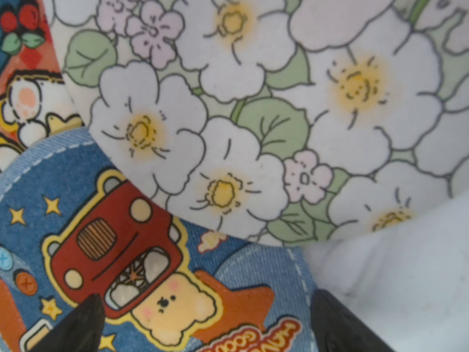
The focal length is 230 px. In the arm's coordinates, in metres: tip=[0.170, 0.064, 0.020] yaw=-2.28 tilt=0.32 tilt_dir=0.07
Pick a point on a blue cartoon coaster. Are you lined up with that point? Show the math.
Blue cartoon coaster: at (206, 296)
Where the gripper would land: (212, 286)
Error right in the picture ≈ -0.003 m
Error up in the picture ≈ -0.006 m
Picture right, in the arm's axes = (cos(yaw), sin(yaw)) = (cos(-2.28), sin(-2.28)) = (-0.651, -0.759)
Picture up, in the arm's axes = (-sin(yaw), cos(yaw)) = (0.759, -0.651)
Move = error right * picture right + error up * picture up = -0.003 * (-0.651, -0.759) + (-0.006) * (0.759, -0.651) = (-0.003, 0.006) m
Goal = tip + move = (0.170, 0.064) + (-0.003, 0.006) = (0.167, 0.070) m
Distance to move = sqrt((-0.003)^2 + 0.006^2) = 0.007 m
Lined up (within 0.02 m)? 0.007 < 0.02, so yes
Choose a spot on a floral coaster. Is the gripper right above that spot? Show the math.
Floral coaster: at (297, 114)
Where the gripper would land: (212, 286)
Error right in the picture ≈ 0.030 m
Error up in the picture ≈ 0.072 m
Picture right, in the arm's axes = (cos(yaw), sin(yaw)) = (cos(-2.28), sin(-2.28)) = (-0.651, -0.759)
Picture up, in the arm's axes = (-sin(yaw), cos(yaw)) = (0.759, -0.651)
Move = error right * picture right + error up * picture up = 0.030 * (-0.651, -0.759) + 0.072 * (0.759, -0.651) = (0.035, -0.070) m
Goal = tip + move = (0.170, 0.064) + (0.035, -0.070) = (0.205, -0.006) m
Distance to move = sqrt(0.035^2 + (-0.070)^2) = 0.078 m
Lined up (within 0.02 m)? 0.078 >= 0.02, so no
